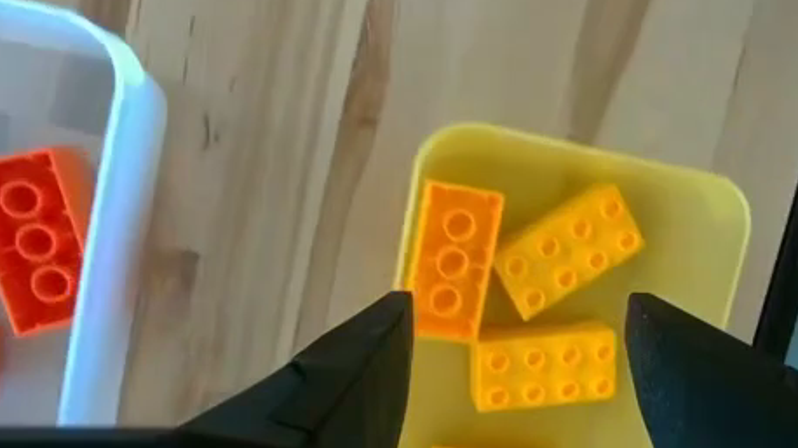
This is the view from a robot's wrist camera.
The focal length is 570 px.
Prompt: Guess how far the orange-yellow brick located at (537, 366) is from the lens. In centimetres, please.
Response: about 24.7 cm

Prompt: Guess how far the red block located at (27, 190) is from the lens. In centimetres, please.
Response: about 20.5 cm

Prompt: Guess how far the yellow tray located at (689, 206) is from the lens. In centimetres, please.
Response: about 24.0 cm

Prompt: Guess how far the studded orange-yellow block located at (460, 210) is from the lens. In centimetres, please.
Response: about 22.9 cm

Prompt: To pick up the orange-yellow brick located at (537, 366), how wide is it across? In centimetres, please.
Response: about 3.5 cm

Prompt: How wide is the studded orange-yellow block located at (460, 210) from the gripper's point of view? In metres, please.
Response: about 0.030 m

